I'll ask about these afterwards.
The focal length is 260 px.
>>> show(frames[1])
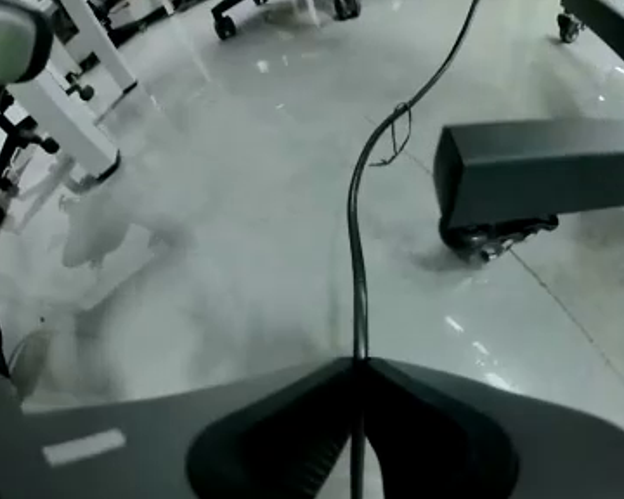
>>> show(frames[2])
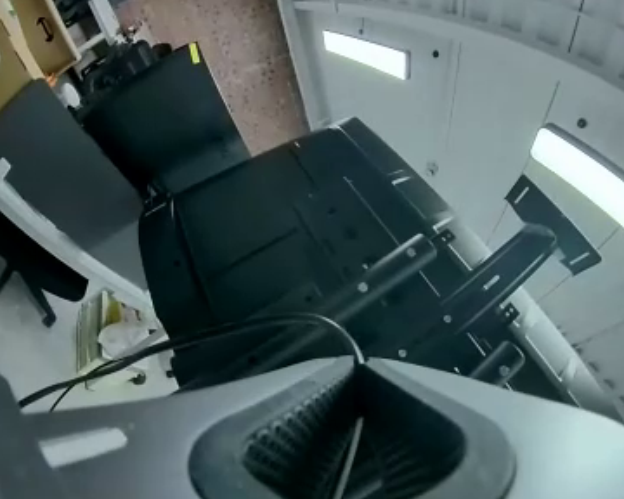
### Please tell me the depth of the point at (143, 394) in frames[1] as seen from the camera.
The point at (143, 394) in frames[1] is at a depth of 0.212 m.

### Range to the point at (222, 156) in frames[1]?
The estimated depth of the point at (222, 156) in frames[1] from the camera is 0.323 m.

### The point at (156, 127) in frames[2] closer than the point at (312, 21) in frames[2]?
Yes.

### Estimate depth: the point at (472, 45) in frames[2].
From where the picture was taken, the point at (472, 45) in frames[2] is about 1.163 m away.

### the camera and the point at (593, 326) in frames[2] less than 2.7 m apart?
Yes.

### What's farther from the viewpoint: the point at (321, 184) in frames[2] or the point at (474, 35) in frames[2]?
In terms of distance to the camera, between the point at (321, 184) in frames[2] and the point at (474, 35) in frames[2] the larger belongs to the point at (474, 35) in frames[2].

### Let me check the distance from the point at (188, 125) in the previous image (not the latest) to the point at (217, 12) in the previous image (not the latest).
The direct distance between the point at (188, 125) in the previous image (not the latest) and the point at (217, 12) in the previous image (not the latest) works out to 0.446 m.

